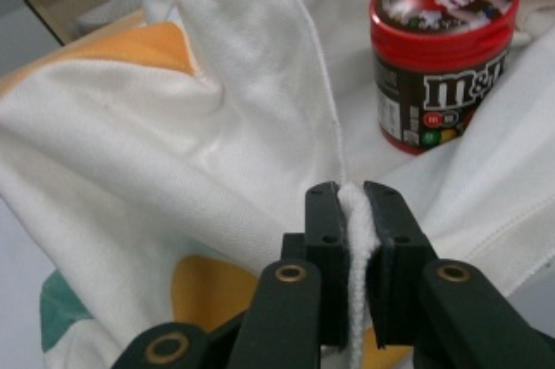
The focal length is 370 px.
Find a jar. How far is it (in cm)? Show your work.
Location: (438, 64)
Opposite edges: (374, 70), (502, 70)
Apparent size = 502 - 374 = 128 px
Real size ~ 5.7 cm
Depth = focal length * real size / apparent size = 370 * 5.7 / 128 = 16.5 cm
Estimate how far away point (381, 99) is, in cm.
19.6
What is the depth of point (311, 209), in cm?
9.4
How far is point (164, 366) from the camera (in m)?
0.052
